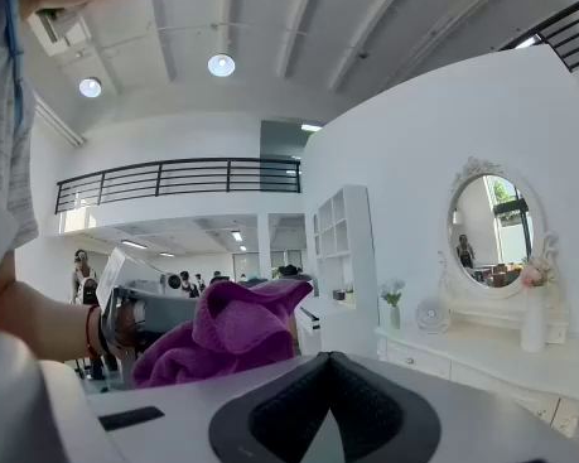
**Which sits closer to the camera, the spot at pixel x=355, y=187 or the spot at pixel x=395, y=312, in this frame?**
The spot at pixel x=395, y=312

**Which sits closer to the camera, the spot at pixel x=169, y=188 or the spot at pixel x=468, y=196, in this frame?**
The spot at pixel x=468, y=196

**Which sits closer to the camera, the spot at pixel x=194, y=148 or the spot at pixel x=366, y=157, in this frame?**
The spot at pixel x=366, y=157

